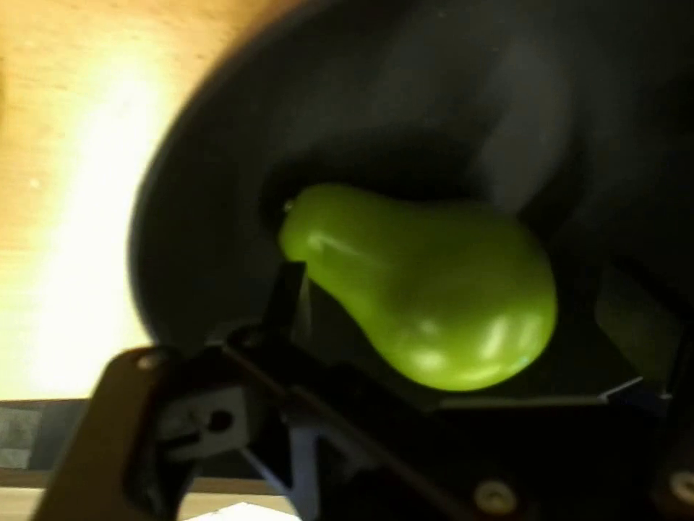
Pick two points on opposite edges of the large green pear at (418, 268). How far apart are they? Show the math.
Actual size ~ 5.4 cm
Endpoints: (404, 375), (427, 203)
Size in the image = sqrt((427 - 404)**2 + (375 - 203)**2) = 174 px
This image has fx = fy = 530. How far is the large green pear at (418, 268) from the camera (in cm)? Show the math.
Depth = focal length * actual size / size in the image = 530 * 5.4 / 174 = 16.4 cm
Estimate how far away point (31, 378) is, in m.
0.26
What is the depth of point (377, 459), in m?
0.08
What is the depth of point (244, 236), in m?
0.18
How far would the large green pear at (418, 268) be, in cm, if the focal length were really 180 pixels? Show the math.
Depth = focal length * actual size / size in the image = 180 * 5.4 / 174 = 5.6 cm
